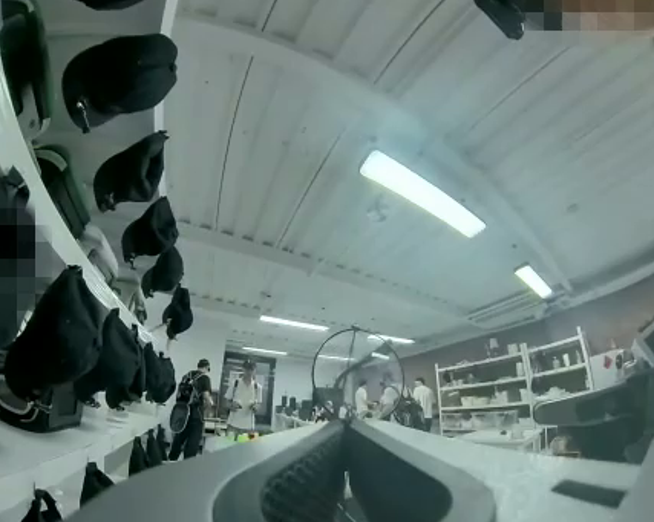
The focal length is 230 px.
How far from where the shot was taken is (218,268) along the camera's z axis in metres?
3.134

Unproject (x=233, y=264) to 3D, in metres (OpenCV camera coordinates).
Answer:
(-1.255, 0.015, 3.041)

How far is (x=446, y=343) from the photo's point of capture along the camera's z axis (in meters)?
4.373

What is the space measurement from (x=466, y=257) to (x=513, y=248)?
0.611 meters

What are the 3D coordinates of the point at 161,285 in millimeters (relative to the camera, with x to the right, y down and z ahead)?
(-676, 75, 841)

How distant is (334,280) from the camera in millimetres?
2926

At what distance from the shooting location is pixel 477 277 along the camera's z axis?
3.025 m

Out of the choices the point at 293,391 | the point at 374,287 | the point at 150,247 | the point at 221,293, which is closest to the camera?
the point at 150,247

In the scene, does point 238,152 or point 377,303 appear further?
point 377,303

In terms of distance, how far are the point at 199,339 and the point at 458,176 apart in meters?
4.779

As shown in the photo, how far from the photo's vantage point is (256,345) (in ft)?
14.738

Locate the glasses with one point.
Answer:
(356, 371)

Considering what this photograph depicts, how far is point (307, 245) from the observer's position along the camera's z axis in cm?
268.2

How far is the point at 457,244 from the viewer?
8.079 feet

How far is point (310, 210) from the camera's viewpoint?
2239 millimetres

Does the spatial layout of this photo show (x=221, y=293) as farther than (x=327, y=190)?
Yes

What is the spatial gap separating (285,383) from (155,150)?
17.000 feet

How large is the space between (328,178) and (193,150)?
110.1 centimetres
